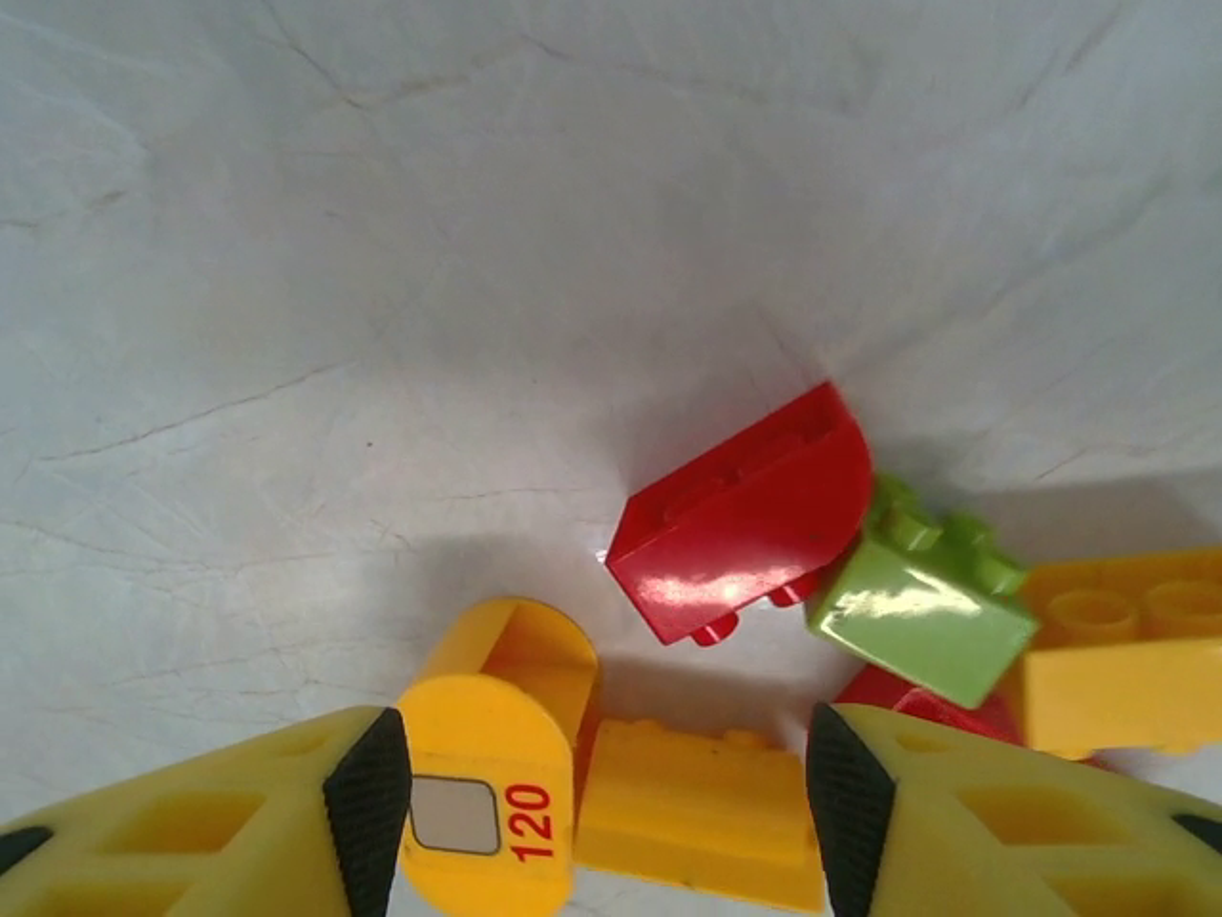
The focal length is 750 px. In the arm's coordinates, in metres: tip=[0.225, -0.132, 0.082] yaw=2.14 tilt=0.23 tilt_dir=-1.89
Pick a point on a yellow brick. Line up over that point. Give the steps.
Yellow brick: at (697, 805)
Going straight down, the gripper lands at: (637, 605)
Gap right in the image ≈ 0.011 m
Gap up in the image ≈ -0.045 m
Image right, in the arm's axes = (cos(yaw), sin(yaw)) = (cos(2.14), sin(2.14)) = (-0.539, 0.842)
Image up, in the arm's axes = (-sin(yaw), cos(yaw)) = (-0.842, -0.539)
Move = gap right × image right + gap up × image up = 0.011 × (-0.539, 0.842) + (-0.045) × (-0.842, -0.539) = (0.032, 0.034) m
Goal = tip + move = (0.225, -0.132) + (0.032, 0.034) = (0.257, -0.098) m
Distance to move = √(0.032² + 0.034²) = 0.047 m
Lined up already (within 0.02 m)? 0.047 ≥ 0.02, so no
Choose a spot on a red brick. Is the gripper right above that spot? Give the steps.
Red brick: at (743, 512)
Going straight down, the gripper lands at: (637, 605)
Gap right in the image ≈ 0.017 m
Gap up in the image ≈ 0.018 m
Image right, in the arm's axes = (cos(yaw), sin(yaw)) = (cos(2.14), sin(2.14)) = (-0.539, 0.842)
Image up, in the arm's axes = (-sin(yaw), cos(yaw)) = (-0.842, -0.539)
Move = gap right × image right + gap up × image up = 0.017 × (-0.539, 0.842) + 0.018 × (-0.842, -0.539) = (-0.024, 0.005) m
Goal = tip + move = (0.225, -0.132) + (-0.024, 0.005) = (0.201, -0.127) m
Distance to move = √((-0.024)² + 0.005²) = 0.025 m
Lined up (within 0.02 m)? 0.025 ≥ 0.02, so no
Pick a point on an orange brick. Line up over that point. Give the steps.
Orange brick: at (1127, 640)
Going straight down, the gripper lands at: (637, 605)
Gap right in the image ≈ 0.079 m
Gap up in the image ≈ -0.002 m
Image right, in the arm's axes = (cos(yaw), sin(yaw)) = (cos(2.14), sin(2.14)) = (-0.539, 0.842)
Image up, in the arm's axes = (-sin(yaw), cos(yaw)) = (-0.842, -0.539)
Move = gap right × image right + gap up × image up = 0.079 × (-0.539, 0.842) + (-0.002) × (-0.842, -0.539) = (-0.041, 0.068) m
Goal = tip + move = (0.225, -0.132) + (-0.041, 0.068) = (0.184, -0.064) m
Distance to move = √((-0.041)² + 0.068²) = 0.079 m
Lined up already (within 0.02 m)? 0.079 ≥ 0.02, so no
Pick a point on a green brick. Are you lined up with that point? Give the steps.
Green brick: at (917, 595)
Going straight down, the gripper lands at: (637, 605)
Gap right in the image ≈ 0.045 m
Gap up in the image ≈ 0.006 m
Image right, in the arm's axes = (cos(yaw), sin(yaw)) = (cos(2.14), sin(2.14)) = (-0.539, 0.842)
Image up, in the arm's axes = (-sin(yaw), cos(yaw)) = (-0.842, -0.539)
Move = gap right × image right + gap up × image up = 0.045 × (-0.539, 0.842) + 0.006 × (-0.842, -0.539) = (-0.029, 0.035) m
Goal = tip + move = (0.225, -0.132) + (-0.029, 0.035) = (0.196, -0.097) m
Distance to move = √((-0.029)² + 0.035²) = 0.045 m
Lined up (within 0.02 m)? 0.045 ≥ 0.02, so no
